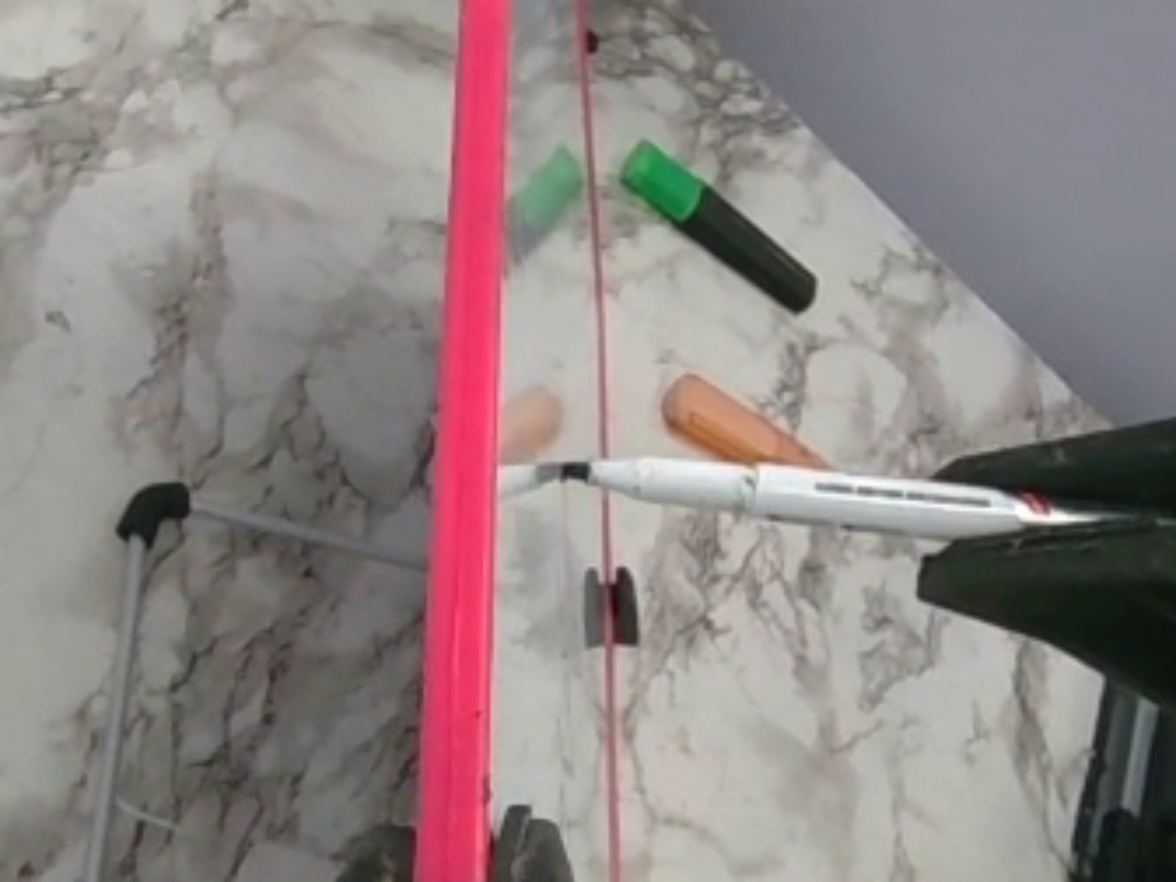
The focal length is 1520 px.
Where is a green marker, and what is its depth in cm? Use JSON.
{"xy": [656, 176], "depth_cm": 65.9}
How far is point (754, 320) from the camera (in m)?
0.67
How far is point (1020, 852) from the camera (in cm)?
60.4
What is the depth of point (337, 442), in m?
0.49
